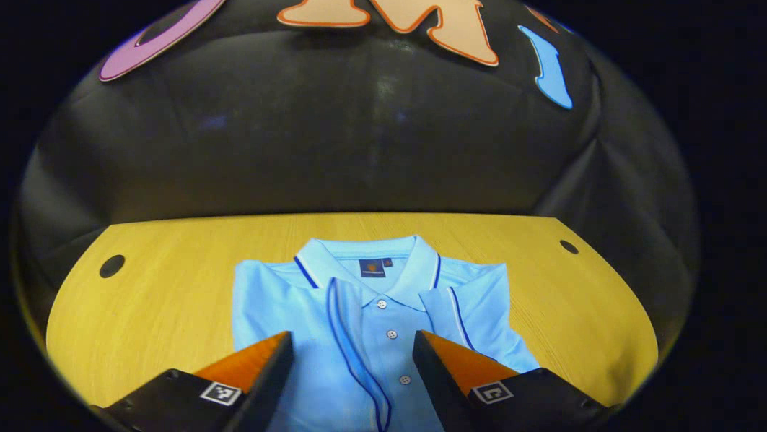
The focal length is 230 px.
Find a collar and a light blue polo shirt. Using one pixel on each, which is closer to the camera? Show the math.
Collar: at (320, 253), depth: about 24.7 cm
Light blue polo shirt: at (343, 412), depth: about 10.9 cm
Compare the depths: 10.9 < 24.7
Closer: light blue polo shirt
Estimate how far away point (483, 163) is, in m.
0.32
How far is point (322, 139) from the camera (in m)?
0.26
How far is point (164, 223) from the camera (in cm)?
27.8
